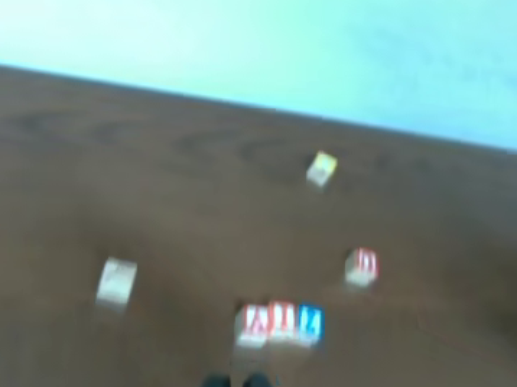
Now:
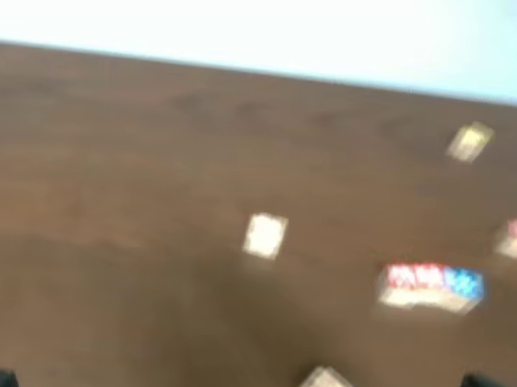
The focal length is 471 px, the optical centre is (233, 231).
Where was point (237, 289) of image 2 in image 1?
[88, 345]
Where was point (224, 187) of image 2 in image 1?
[75, 225]
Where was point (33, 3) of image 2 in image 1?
out of view
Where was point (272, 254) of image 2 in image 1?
[123, 303]
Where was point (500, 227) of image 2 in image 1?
[349, 255]
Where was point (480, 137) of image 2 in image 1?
[330, 166]
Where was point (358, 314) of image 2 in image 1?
[214, 359]
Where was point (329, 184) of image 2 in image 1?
[188, 217]
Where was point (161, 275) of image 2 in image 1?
[0, 336]
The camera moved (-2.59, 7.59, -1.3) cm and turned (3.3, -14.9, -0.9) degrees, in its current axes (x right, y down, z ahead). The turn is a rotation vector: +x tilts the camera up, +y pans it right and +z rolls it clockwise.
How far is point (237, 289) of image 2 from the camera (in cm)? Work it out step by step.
In image 1: (88, 345)
Lens distortion: small
Corrected for the turn = (88, 345) rotated by (-3.3, 14.9, 0.9) degrees = (212, 367)
Parallax in y = 367 - 289 = 78 px
Pixels from centre = 367 - 231 = 136 px
Depth = (focal length * move down - pixels from centre * move ahead) / parallax = (471 * 7.59 - 136 * (-1.3)) / 78 = (3574.89 - (-176.8)) / 78 = 3751.69 / 78 = 48.1 cm
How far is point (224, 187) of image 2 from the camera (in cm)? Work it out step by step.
In image 1: (75, 225)
Lens distortion: small
Corrected for the turn = (75, 225) rotated by (-3.3, 14.9, 0.9) degrees = (203, 250)
Parallax in y = 250 - 187 = 63 px
Pixels from centre = 250 - 231 = 19 px
Depth = (focal length * move down - pixels from centre * move ahead) / parallax = (471 * 7.59 - 19 * (-1.3)) / 63 = (3574.89 - (-24.7)) / 63 = 3599.59 / 63 = 57.1 cm
